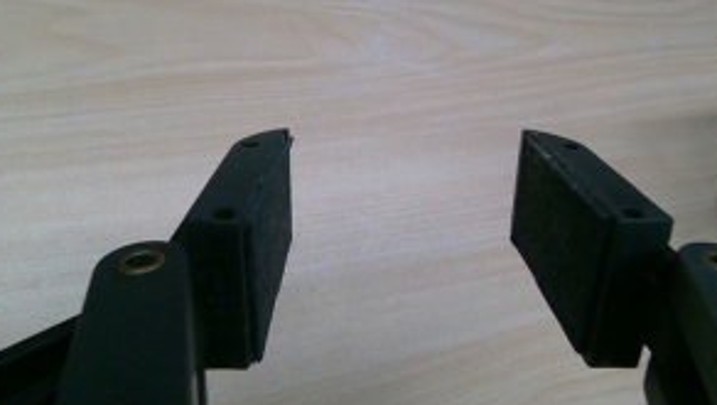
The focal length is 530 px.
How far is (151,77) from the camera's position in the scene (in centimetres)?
19.4

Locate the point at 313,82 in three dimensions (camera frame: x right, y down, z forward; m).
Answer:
(-0.018, -0.048, 0.211)

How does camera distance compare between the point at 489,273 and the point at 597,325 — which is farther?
the point at 489,273

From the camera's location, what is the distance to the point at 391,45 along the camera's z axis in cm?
23.3

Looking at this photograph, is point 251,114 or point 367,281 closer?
point 367,281

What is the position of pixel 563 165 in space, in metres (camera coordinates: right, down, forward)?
(0.036, -0.007, 0.093)

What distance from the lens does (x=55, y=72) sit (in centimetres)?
18.6

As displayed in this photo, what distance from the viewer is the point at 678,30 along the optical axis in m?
0.30

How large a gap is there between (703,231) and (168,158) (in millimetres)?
216

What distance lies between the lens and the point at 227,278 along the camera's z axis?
0.08 m

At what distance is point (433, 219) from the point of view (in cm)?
19.3

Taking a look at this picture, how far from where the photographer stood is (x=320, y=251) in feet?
0.58

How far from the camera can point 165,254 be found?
0.253 ft

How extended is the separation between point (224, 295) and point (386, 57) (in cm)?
16.8

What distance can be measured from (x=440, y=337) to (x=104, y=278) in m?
0.12

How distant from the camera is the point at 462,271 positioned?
0.18 m

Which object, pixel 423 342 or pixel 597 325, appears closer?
pixel 597 325

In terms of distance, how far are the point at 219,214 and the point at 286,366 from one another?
86 mm

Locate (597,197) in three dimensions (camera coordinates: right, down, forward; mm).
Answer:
(37, -1, 82)

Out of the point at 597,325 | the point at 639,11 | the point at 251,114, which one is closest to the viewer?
the point at 597,325

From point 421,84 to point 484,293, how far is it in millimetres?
93

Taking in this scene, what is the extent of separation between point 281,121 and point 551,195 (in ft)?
0.41

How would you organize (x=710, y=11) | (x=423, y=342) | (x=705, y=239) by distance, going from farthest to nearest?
(x=710, y=11), (x=705, y=239), (x=423, y=342)
